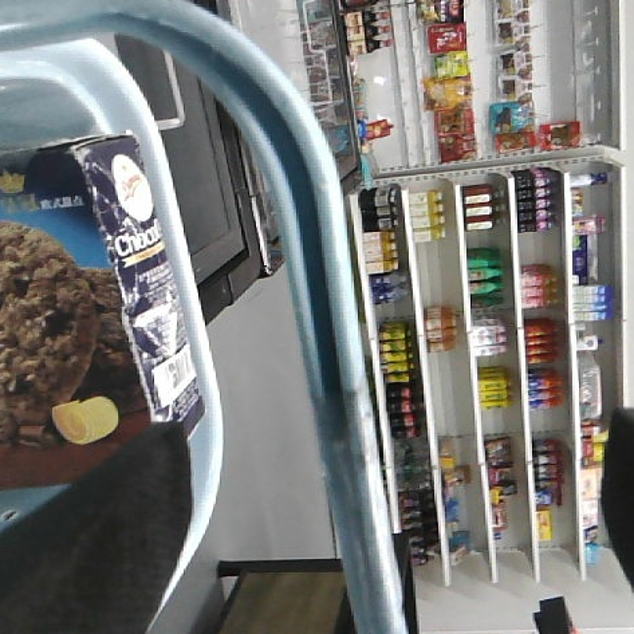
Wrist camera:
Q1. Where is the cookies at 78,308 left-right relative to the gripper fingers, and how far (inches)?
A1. left: 4.2 in

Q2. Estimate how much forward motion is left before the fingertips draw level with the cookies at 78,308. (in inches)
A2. ~4.4 in

